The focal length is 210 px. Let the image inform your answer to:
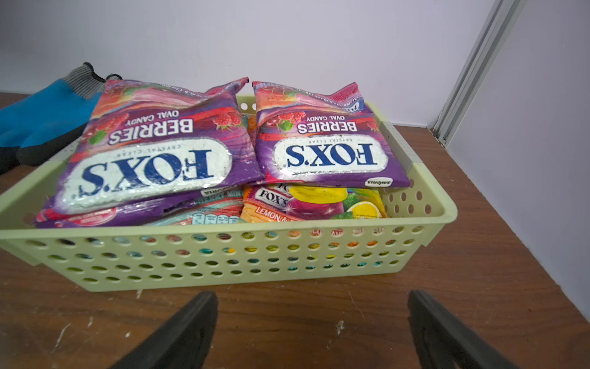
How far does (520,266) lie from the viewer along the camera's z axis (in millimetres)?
219

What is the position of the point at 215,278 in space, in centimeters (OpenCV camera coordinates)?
(-7.5, 7.3, 17.5)

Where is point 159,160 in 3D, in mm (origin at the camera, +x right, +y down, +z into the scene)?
(-104, -18, 149)

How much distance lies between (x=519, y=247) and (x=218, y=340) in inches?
12.86

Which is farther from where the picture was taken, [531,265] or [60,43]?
[60,43]

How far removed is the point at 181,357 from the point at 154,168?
0.387ft

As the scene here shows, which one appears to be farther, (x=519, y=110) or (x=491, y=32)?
(x=491, y=32)

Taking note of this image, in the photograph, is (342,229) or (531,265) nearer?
(342,229)

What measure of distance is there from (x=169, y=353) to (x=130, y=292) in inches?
6.02

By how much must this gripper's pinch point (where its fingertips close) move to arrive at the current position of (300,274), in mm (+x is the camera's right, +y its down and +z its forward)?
(-3, 23, 89)

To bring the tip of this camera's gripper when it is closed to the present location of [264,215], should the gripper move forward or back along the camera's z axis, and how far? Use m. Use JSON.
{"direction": "forward", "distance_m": 0.070}

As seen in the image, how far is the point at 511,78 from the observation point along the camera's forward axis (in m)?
0.33

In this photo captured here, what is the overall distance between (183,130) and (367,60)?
14.46 inches

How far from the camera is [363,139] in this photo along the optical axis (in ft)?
0.63

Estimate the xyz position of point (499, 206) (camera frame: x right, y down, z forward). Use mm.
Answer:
(307, 30, 322)

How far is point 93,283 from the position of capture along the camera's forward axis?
6.35 inches

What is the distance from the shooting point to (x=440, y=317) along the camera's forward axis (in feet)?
0.23

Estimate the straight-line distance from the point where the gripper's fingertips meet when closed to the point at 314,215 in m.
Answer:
0.08

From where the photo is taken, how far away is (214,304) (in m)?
0.09

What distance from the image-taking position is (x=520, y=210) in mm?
289

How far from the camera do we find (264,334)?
157mm

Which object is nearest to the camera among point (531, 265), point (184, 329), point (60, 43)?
point (184, 329)

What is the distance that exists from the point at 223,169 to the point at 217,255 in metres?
0.06

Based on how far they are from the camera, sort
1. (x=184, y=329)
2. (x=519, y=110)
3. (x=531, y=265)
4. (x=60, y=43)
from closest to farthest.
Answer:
(x=184, y=329) < (x=531, y=265) < (x=519, y=110) < (x=60, y=43)

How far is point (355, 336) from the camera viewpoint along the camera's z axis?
160 mm

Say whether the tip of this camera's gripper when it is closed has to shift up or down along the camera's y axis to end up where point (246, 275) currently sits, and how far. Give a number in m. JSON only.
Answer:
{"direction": "down", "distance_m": 0.021}

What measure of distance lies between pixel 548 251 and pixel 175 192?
0.41m
